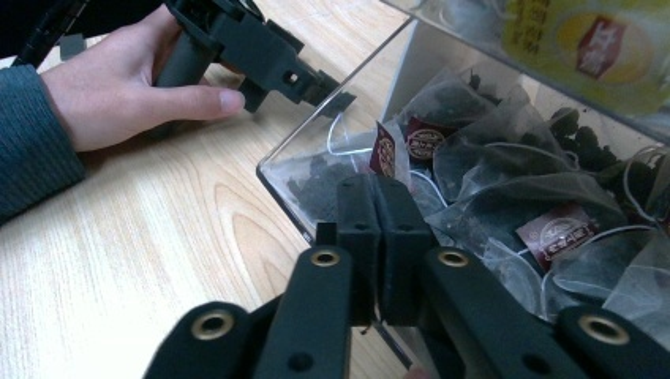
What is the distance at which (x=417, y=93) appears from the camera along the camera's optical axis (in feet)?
0.51

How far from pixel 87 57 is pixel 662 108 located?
0.27m

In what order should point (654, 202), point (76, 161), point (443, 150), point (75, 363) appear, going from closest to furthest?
1. point (654, 202)
2. point (443, 150)
3. point (75, 363)
4. point (76, 161)

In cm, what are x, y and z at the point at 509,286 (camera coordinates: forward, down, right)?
(10.5, 3.0, 5.4)

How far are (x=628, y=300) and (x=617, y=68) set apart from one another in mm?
58

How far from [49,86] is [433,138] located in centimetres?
21.7

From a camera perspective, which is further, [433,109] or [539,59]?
[433,109]

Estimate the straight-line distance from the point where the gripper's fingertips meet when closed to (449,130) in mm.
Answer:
53

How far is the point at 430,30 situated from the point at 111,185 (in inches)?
8.43

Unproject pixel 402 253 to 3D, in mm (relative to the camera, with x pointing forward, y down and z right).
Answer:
(78, 15, 15)

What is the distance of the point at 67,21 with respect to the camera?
0.21 metres

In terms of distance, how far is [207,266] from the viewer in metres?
0.19

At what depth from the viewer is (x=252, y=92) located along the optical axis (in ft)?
0.77

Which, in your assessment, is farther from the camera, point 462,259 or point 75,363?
point 75,363

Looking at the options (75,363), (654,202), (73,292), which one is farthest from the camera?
(73,292)

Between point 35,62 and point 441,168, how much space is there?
26.2 cm

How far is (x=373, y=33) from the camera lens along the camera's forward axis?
364 millimetres

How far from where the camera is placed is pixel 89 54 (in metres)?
0.21

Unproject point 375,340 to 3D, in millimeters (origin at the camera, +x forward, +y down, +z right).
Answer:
(167, 74, 20)

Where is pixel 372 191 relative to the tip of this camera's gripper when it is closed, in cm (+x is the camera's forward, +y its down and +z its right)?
(-0.4, -0.6, 0.3)

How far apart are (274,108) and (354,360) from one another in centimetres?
19.9

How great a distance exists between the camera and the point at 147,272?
0.614ft

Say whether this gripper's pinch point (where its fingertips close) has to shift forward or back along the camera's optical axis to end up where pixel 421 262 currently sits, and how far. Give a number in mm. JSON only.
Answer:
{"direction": "back", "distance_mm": 39}

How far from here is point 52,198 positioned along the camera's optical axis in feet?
0.71

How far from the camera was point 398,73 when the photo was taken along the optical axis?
14.9cm

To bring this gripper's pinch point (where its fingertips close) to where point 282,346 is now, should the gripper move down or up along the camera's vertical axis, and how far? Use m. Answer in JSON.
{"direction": "down", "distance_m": 0.016}

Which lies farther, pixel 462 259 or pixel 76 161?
pixel 76 161
